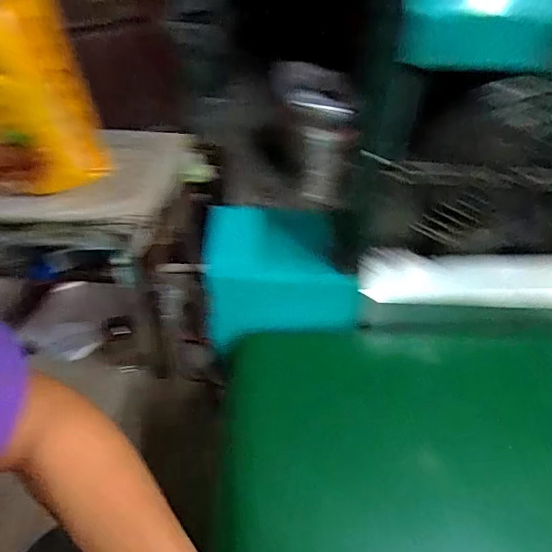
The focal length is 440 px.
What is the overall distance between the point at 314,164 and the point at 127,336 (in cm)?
99.8

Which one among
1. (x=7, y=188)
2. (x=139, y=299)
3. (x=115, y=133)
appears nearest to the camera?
(x=7, y=188)

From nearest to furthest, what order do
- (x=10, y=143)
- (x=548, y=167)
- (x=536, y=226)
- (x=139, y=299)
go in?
(x=548, y=167) < (x=536, y=226) < (x=10, y=143) < (x=139, y=299)

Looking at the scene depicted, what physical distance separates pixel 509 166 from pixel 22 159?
2.737 feet

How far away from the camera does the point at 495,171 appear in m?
0.355

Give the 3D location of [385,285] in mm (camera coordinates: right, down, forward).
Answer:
(117, 10, 464)

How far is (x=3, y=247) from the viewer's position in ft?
3.033

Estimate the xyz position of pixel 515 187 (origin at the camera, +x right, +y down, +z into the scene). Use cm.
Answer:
(20.3, -7.5, 36.9)

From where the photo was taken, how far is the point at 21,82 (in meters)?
0.736

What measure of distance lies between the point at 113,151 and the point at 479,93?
34.88 inches

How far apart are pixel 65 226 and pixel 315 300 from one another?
61.4 centimetres

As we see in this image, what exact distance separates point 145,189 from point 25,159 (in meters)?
0.227

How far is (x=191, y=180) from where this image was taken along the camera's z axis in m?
1.300

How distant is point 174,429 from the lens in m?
1.223

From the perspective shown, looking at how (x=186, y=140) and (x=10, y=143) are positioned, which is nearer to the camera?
(x=10, y=143)

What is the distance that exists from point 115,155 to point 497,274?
2.813 ft

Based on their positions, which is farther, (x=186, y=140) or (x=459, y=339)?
(x=186, y=140)

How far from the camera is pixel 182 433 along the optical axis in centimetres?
122.0

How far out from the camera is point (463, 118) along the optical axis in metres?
0.328

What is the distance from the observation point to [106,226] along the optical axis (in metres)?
0.861

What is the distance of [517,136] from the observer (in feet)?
1.073

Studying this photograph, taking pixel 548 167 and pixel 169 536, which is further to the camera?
pixel 548 167

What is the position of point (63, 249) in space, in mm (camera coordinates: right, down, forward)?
(-439, -55, 904)
